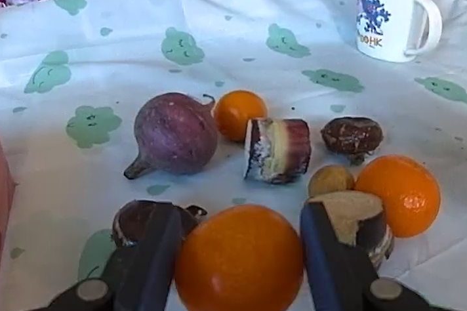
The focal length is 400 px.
Q: To end up at the little tangerine at (237, 271), does the dark wrinkled fruit at (354, 138) have to move farther from the camera or closer to it?
A: closer
Q: Would the dark wrinkled fruit at (354, 138) be narrow enough to fit between fingers spread 80 millimeters apart?
A: Yes
Q: Moving the dark wrinkled fruit at (354, 138) toward the little tangerine at (237, 271): up or down, as seen in the picture?
A: down
Q: which direction does the dark wrinkled fruit at (354, 138) need to be dragged to reach the little tangerine at (237, 271), right or left?
A: left
Q: For the little tangerine at (237, 271) to reach the location of the small tan round fruit at (332, 177), what distances along the camera's left/right, up/down and forward/back are needed? Use mm. Positive means right and up and forward.
A: [50, 6, 111]
